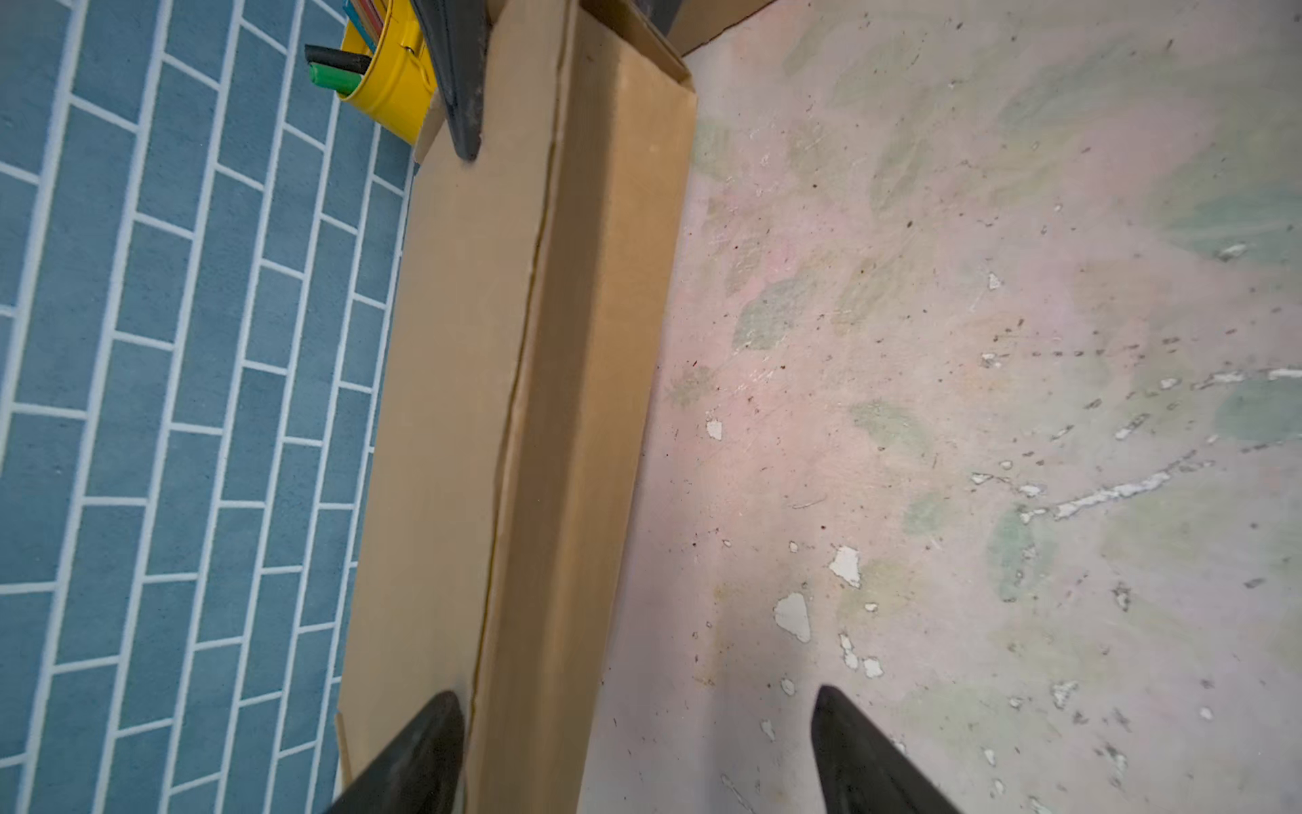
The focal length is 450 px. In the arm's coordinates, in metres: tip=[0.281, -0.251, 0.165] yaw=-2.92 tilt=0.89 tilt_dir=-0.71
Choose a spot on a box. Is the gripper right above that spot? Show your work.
Box: pixel (540, 230)
Going straight down, the gripper lands at: (824, 616)
Offset right in the picture ≈ -0.001 m
Offset up in the picture ≈ 0.087 m
Picture right, in the arm's axes = (cos(yaw), sin(yaw)) = (cos(-2.92), sin(-2.92)) = (-0.976, -0.220)
Picture up, in the arm's axes = (-sin(yaw), cos(yaw)) = (0.220, -0.976)
Move = offset right × picture right + offset up × picture up = -0.001 × (-0.976, -0.220) + 0.087 × (0.220, -0.976) = (0.020, -0.085) m
Goal = tip + move = (0.281, -0.251) + (0.020, -0.085) = (0.301, -0.336) m
Distance to move = √(0.020² + (-0.085)²) = 0.087 m
Lined up (within 0.02 m)? 0.087 ≥ 0.02, so no
